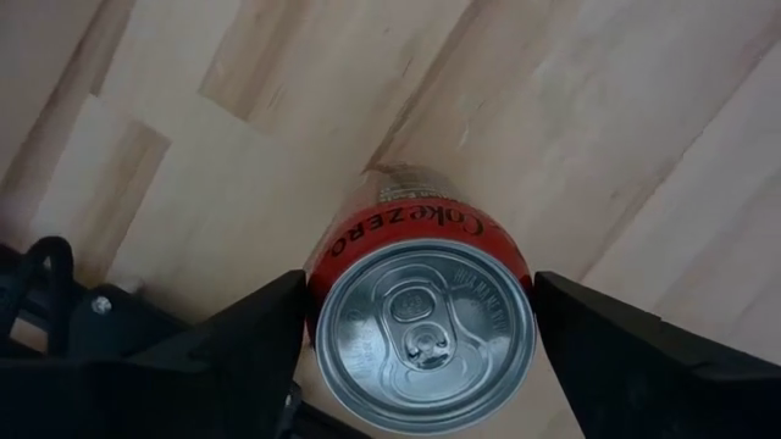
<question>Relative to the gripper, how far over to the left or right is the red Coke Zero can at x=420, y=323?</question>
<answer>left by 0.3cm</answer>
